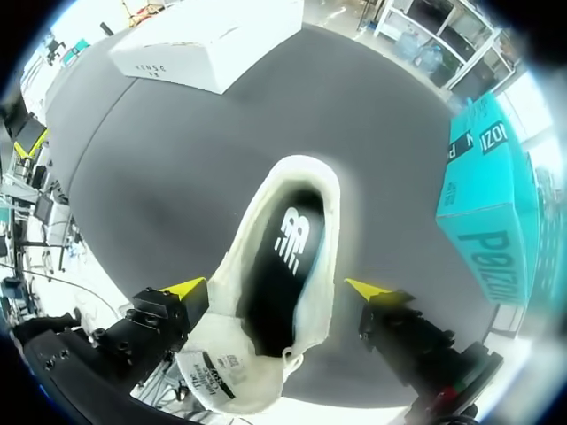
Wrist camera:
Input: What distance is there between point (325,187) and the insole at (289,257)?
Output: Somewhere around 3.3 inches.
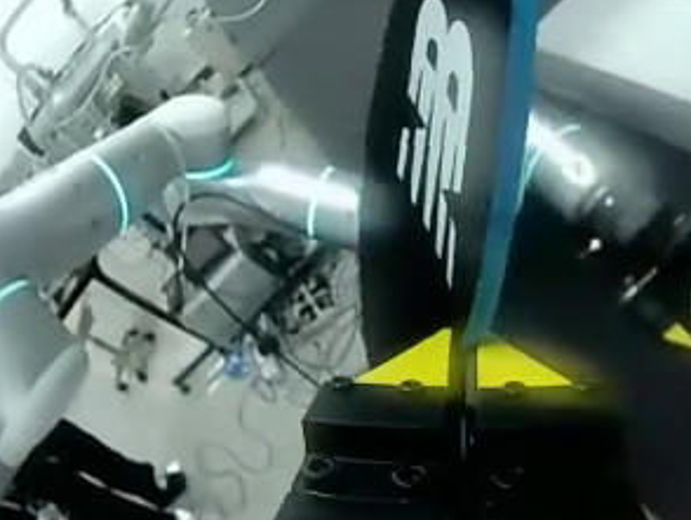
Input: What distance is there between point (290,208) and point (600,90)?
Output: Somewhere around 17.6 inches.
